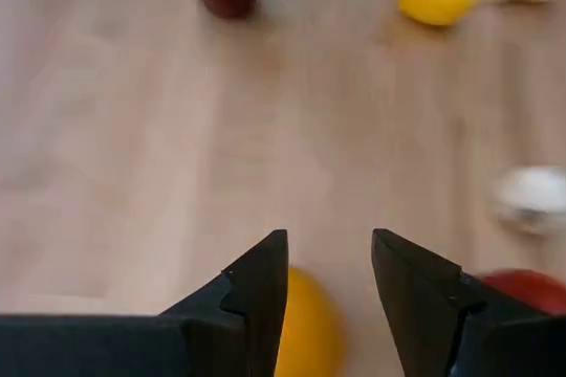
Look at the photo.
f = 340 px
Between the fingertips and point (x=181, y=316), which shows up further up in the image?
The fingertips.
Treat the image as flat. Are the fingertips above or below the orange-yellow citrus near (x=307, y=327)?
Above.
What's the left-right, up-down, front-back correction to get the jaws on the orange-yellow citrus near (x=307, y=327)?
0.6 centimeters to the left / 6.4 centimeters down / 3.8 centimeters forward.
